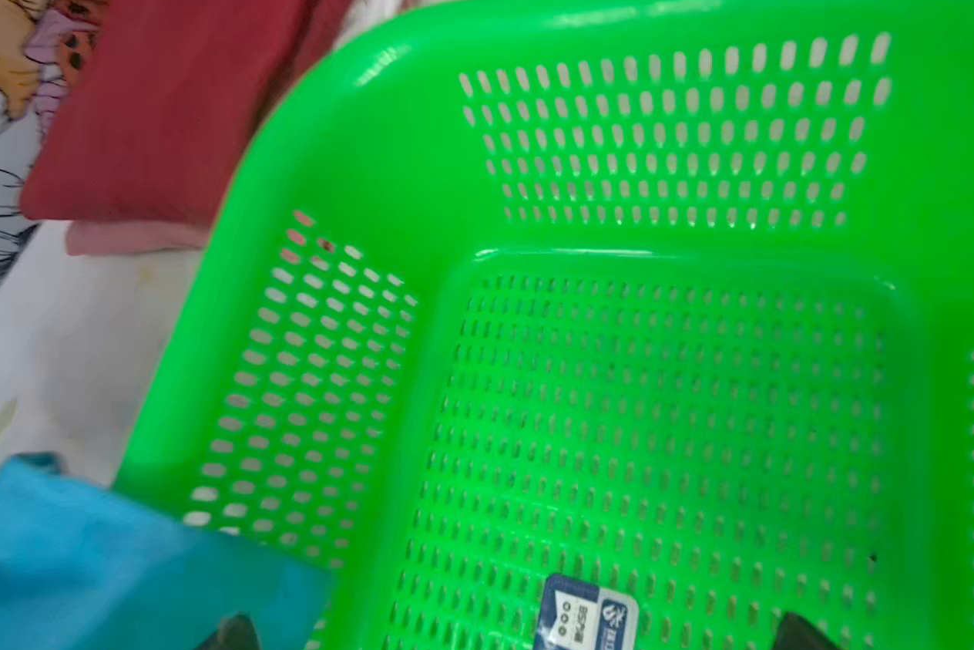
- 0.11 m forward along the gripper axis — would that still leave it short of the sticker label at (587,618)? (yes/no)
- no
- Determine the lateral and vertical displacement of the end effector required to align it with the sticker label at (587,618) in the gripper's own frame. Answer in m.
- right 0.028 m / down 0.080 m
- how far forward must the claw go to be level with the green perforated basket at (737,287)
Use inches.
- 5.3 in
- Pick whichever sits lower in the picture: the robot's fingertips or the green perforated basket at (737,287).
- the robot's fingertips
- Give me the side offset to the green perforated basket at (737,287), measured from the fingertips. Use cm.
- right 9.2 cm
